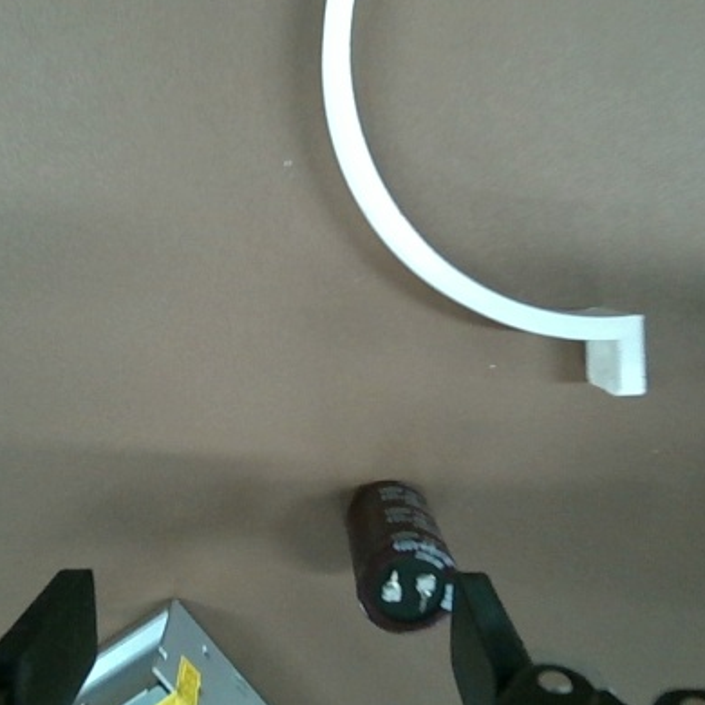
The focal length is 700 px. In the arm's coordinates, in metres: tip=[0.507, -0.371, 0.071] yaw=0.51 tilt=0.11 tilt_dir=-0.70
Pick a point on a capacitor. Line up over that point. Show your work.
Capacitor: pixel (400, 554)
Where the gripper would land: (278, 492)
Error right in the image ≈ 0.035 m
Error up in the image ≈ -0.001 m
Image right, in the arm's axes = (cos(yaw), sin(yaw)) = (cos(0.51), sin(0.51)) = (0.873, 0.488)
Image up, in the arm's axes = (-sin(yaw), cos(yaw)) = (-0.488, 0.873)
Move = error right · image right + error up · image up = 0.035 · (0.873, 0.488) + (-0.001) · (-0.488, 0.873) = (0.031, 0.016) m
Target = tip + move = (0.507, -0.371) + (0.031, 0.016) = (0.538, -0.355) m
Length of the move = √(0.031² + 0.016²) = 0.035 m
Already lined up (within 0.02 m)? 0.035 ≥ 0.02, so no
